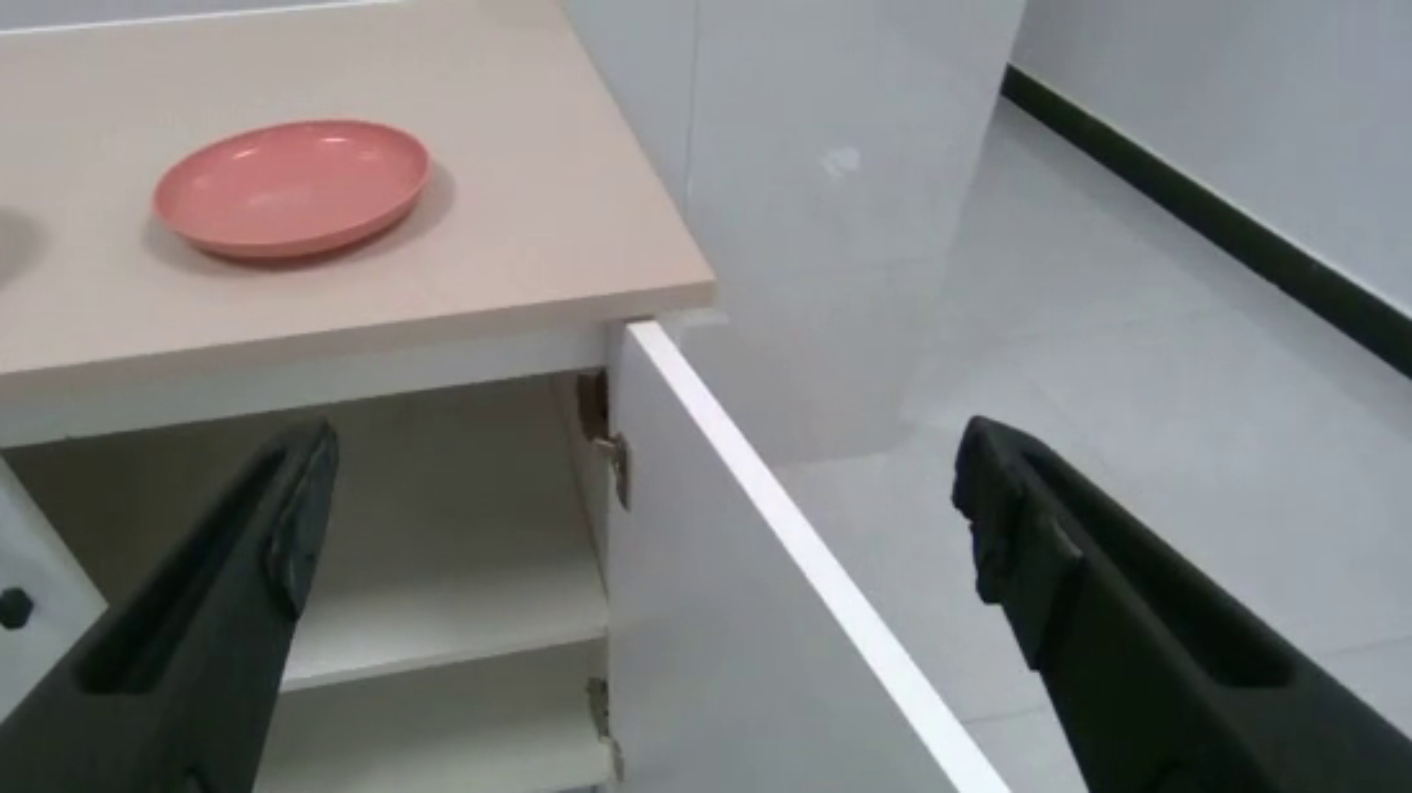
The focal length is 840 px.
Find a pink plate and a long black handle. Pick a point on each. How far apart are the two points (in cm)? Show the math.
Pink plate: at (293, 188), depth ≈ 54.3 cm
Long black handle: at (8, 604), depth ≈ 53.2 cm
Gap in the image plane ≈ 32.2 cm
Depth gap = 54.3 - 53.2 = 1.1 cm
Straight-line distance = √(gap in the image plane² + depth gap²) = √(32.2² + 1.1²) = 32.2 cm
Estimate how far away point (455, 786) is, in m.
0.894
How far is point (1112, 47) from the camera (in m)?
1.877
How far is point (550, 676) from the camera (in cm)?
96.5
